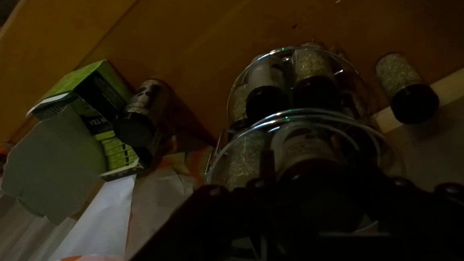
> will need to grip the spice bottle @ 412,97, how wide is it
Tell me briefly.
About 4 centimetres.
